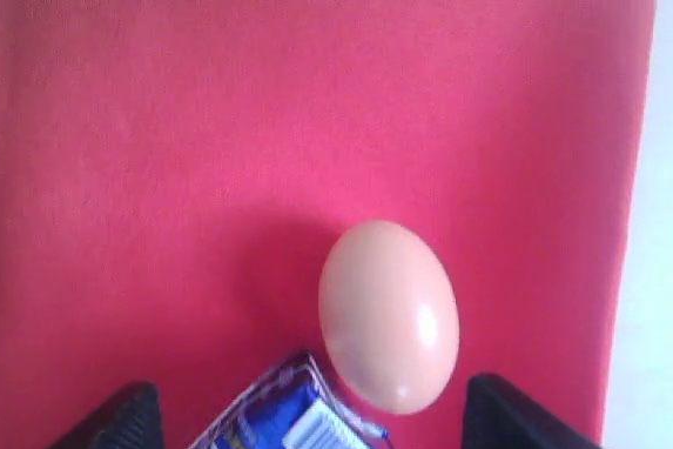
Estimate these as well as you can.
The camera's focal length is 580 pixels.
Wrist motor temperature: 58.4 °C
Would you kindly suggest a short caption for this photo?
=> Egg on a red surface
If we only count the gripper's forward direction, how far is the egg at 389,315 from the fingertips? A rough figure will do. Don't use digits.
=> Four centimetres
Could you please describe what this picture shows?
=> A smooth, light brown egg lies on a red surface beside a blue item in shiny clear packaging, with dark gripper tips at the bottom edge and a pale area along the right.
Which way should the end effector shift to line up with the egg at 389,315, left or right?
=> Right
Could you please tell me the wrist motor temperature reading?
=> 58.4 °C
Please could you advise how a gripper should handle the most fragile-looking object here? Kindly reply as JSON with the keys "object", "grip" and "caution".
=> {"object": "egg", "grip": "close slowly around the middle with light, even force", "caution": "the shell may crack if squeezed or dropped, and the egg could roll"}
